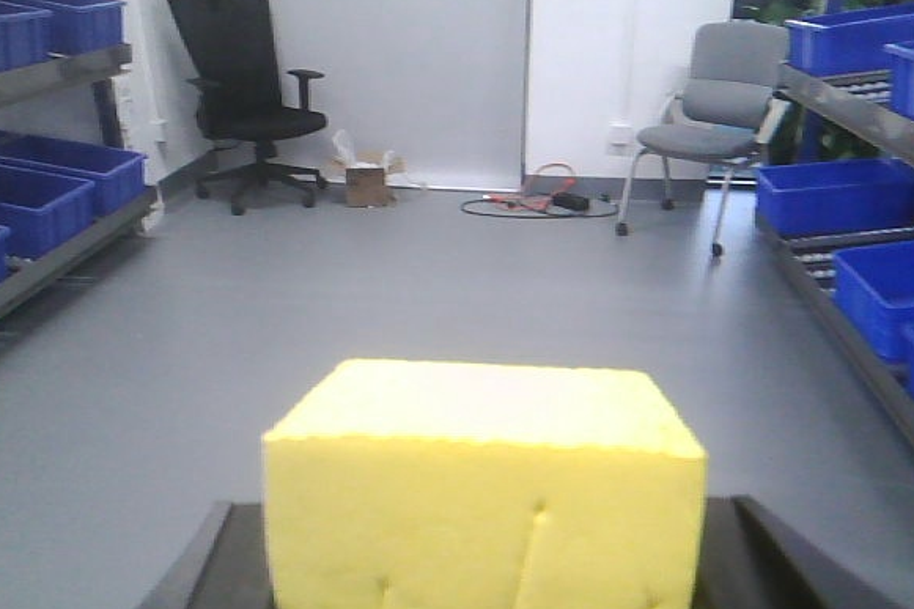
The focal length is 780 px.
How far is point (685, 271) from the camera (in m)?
2.987
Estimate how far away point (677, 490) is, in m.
0.087
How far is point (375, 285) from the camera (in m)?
2.801
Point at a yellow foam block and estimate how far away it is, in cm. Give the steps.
Position in the image: (483, 564)
Opposite edges: (266, 551), (699, 551)
Apparent span = 699 - 266 = 433 px
Real span ≈ 4.9 cm
Depth = focal length × real span / apparent span = 780 × 4.9 / 433 = 8.8 cm
